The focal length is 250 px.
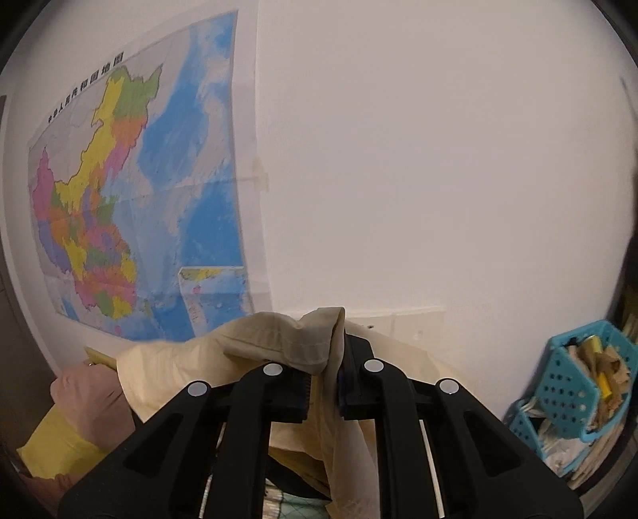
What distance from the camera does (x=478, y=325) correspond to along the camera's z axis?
31.3 cm

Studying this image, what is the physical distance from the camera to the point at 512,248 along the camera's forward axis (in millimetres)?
272

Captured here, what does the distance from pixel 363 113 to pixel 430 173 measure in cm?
11.1

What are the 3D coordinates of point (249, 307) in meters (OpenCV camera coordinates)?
(-0.107, 0.070, 0.362)

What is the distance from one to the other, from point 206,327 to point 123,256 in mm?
218

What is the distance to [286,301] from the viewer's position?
0.349 meters

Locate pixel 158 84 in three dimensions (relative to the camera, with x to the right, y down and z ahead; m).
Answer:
(-0.260, -0.286, 0.252)

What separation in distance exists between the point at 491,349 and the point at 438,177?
300mm

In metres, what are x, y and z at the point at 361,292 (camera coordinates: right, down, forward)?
(0.057, 0.042, 0.328)

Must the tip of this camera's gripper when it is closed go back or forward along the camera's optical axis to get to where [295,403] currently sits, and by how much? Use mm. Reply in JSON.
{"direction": "back", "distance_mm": 64}

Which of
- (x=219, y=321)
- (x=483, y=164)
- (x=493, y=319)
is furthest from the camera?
(x=219, y=321)

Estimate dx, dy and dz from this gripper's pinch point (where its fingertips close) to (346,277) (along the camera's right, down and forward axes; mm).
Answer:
(36, -16, 195)

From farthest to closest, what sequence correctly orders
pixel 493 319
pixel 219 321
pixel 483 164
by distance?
pixel 219 321 → pixel 493 319 → pixel 483 164

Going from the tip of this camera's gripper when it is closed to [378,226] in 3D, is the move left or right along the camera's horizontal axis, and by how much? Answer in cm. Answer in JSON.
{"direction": "right", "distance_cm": 7.3}

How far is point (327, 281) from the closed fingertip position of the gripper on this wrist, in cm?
20.2

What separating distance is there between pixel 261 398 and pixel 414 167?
291 millimetres

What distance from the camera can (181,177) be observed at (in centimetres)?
30.3

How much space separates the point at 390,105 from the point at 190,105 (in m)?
0.278

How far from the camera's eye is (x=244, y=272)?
34.2 cm

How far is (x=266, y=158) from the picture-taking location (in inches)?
11.31

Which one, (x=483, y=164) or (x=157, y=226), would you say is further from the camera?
(x=157, y=226)

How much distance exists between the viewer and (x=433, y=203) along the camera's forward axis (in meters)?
0.279

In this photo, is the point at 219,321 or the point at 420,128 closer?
the point at 420,128

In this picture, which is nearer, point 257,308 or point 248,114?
point 248,114

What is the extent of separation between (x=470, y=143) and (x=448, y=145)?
3.4 cm

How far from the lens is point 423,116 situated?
0.807 ft

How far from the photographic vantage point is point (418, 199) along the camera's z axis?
280 millimetres
